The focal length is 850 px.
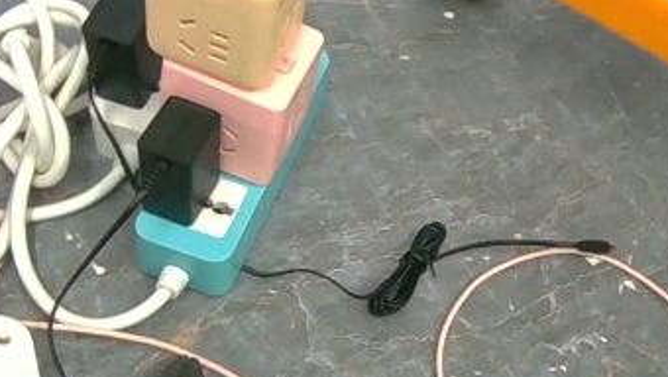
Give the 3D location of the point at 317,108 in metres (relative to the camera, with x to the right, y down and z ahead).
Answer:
(-0.008, -0.046, 0.513)

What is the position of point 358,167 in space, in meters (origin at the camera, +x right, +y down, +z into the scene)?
(0.016, -0.011, 0.495)

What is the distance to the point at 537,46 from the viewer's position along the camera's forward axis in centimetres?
57.5

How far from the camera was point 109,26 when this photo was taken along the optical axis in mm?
430

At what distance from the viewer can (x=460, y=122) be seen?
52.5cm

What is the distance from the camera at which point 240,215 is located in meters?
0.429

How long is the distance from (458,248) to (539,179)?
79 millimetres

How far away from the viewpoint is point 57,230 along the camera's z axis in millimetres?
450

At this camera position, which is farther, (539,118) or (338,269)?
(539,118)

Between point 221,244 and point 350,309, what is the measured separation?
0.245ft

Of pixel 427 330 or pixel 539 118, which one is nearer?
pixel 427 330

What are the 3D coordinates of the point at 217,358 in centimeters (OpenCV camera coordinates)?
(-5.5, 8.3, 41.7)

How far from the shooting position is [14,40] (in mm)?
431

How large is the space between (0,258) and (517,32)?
1.151 ft

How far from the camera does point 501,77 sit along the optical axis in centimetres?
55.3

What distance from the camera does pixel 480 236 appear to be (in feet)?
1.561

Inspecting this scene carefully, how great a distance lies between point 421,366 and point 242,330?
9.1cm

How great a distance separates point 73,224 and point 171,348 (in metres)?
0.087

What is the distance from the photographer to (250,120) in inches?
15.90

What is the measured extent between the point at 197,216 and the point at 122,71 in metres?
0.082
